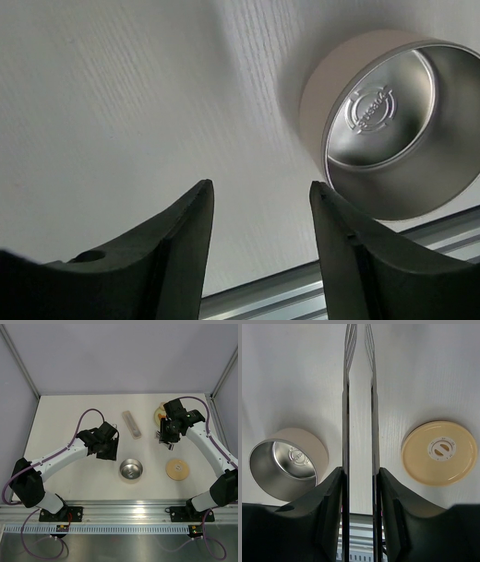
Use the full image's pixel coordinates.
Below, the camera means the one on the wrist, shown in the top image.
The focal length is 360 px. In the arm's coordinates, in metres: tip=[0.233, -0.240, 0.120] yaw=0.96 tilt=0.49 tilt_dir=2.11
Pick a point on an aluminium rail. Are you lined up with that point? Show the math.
Aluminium rail: at (306, 299)
Spot straight below the gripper: (232, 107)
Offset right in the picture ≈ 0.065 m
Offset up in the picture ≈ -0.196 m
Picture right, in the arm's axes = (cos(yaw), sin(yaw)) = (cos(0.96), sin(0.96)) = (0.574, 0.819)
Picture up, in the arm's axes = (-sin(yaw), cos(yaw)) = (-0.819, 0.574)
Move = offset right × picture right + offset up × picture up = 0.065 × (0.574, 0.819) + (-0.196) × (-0.819, 0.574) = (0.198, -0.059) m
Goal = tip + move = (0.233, -0.240) + (0.198, -0.059) = (0.431, -0.299) m
Distance to move = √(0.198² + (-0.059)²) = 0.207 m
Lined up (within 0.02 m)? 0.207 ≥ 0.02, so no
